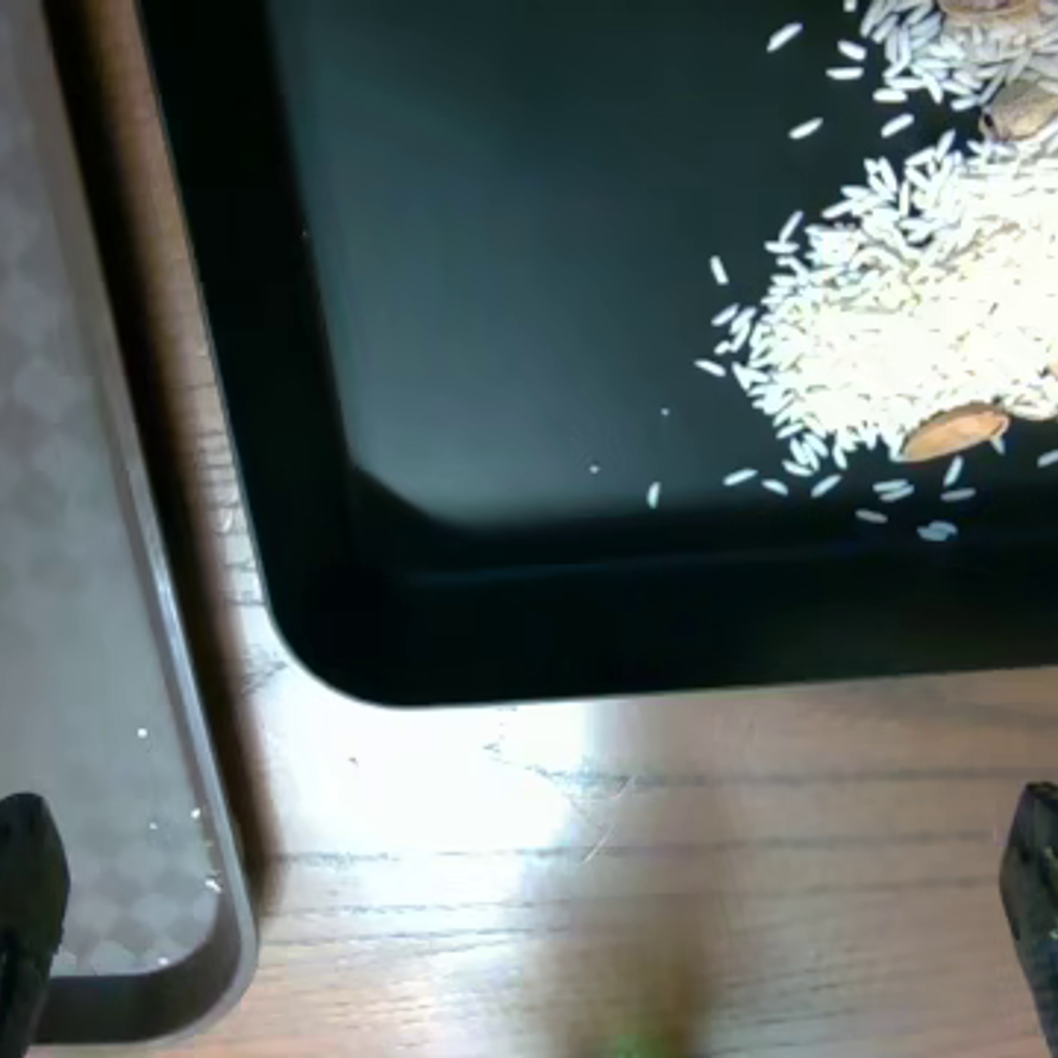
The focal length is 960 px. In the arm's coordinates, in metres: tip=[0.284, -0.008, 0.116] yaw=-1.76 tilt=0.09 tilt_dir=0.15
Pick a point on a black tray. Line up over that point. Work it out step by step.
Black tray: pixel (474, 171)
Going straight down, the gripper lands at: (533, 487)
Error right in the image ~ -0.013 m
Error up in the image ~ 0.067 m
Image right, in the arm's axes = (cos(yaw), sin(yaw)) = (cos(-1.76), sin(-1.76)) = (-0.188, -0.982)
Image up, in the arm's axes = (-sin(yaw), cos(yaw)) = (0.982, -0.188)
Move = error right * image right + error up * image up = -0.013 * (-0.188, -0.982) + 0.067 * (0.982, -0.188) = (0.068, 0.000) m
New position = tip + move = (0.284, -0.008) + (0.068, 0.000) = (0.352, -0.008) m
Distance to move = sqrt(0.068**2 + 0.000**2) = 0.068 m
Lined up before moving (within 0.02 m)? 0.068 >= 0.02, so no
